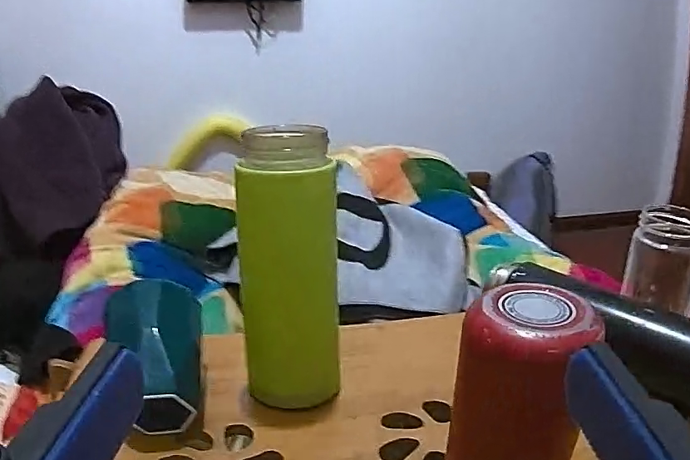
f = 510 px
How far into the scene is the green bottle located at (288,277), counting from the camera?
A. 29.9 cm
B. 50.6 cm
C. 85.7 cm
A
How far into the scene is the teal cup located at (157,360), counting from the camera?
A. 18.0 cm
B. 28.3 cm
B
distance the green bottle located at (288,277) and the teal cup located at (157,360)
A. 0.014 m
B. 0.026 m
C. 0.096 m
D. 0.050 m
C
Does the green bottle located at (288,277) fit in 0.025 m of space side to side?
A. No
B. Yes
A
